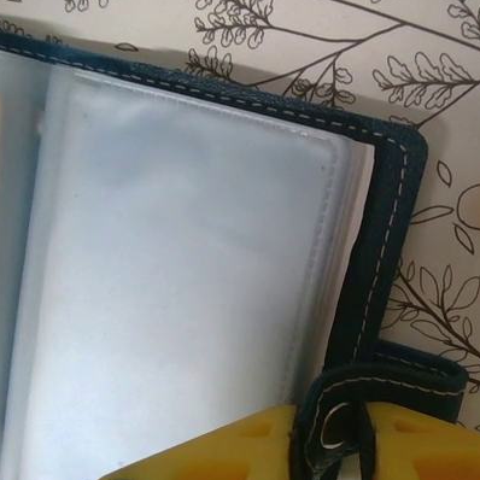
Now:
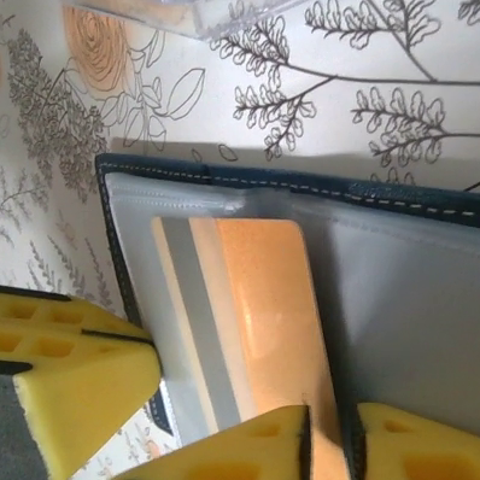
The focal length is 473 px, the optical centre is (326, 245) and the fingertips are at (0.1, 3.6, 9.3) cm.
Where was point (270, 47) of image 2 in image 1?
out of view
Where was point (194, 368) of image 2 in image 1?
out of view
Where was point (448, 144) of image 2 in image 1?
[270, 35]
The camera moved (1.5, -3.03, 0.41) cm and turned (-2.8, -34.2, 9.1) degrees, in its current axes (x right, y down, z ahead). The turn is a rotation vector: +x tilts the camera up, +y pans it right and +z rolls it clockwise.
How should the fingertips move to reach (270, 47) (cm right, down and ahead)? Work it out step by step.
Match in image 1: out of view, so can't triangulate
Estimated depth ≈ 9.6 cm
Right of the camera = (x - centre x) * depth / focal length = (270 - 326) * 9.6 / 473 = -1.1 cm
Down from the camera = (y - centre y) * depth / focal length = (47 - 245) * 9.6 / 473 = -4.0 cm
From the fingertips = (right, down, depth) - fingertips = (-1.1, -4.0, 9.6) - (0.1, 3.6, 9.3) = (-1.2, -7.6, 0.3) cm
Between the fingers? no
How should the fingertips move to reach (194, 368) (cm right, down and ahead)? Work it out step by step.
Match in image 1: out of view, so can't triangulate
Estimated depth ≈ 13.0 cm
Right of the camera = (x - centre x) * depth / focal length = (194 - 326) * 13.0 / 473 = -3.6 cm
Down from the camera = (y - centre y) * depth / focal length = (368 - 245) * 13.0 / 473 = 3.4 cm
From the fingertips = (right, down, depth) - fingertips = (-3.6, 3.4, 13.0) - (0.1, 3.6, 9.3) = (-3.7, -0.2, 3.7) cm
Between the fingers? no
